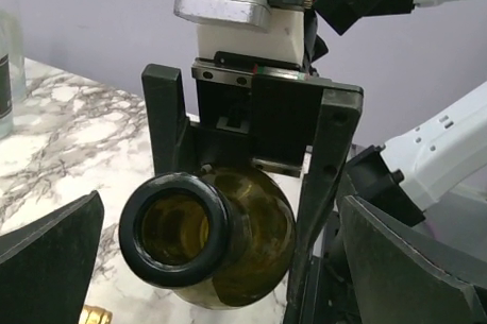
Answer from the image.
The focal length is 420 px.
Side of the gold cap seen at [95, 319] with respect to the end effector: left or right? Left.
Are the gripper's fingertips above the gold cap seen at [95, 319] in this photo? Yes.
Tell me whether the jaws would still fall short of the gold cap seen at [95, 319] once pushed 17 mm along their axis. yes
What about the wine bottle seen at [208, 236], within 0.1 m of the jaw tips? yes
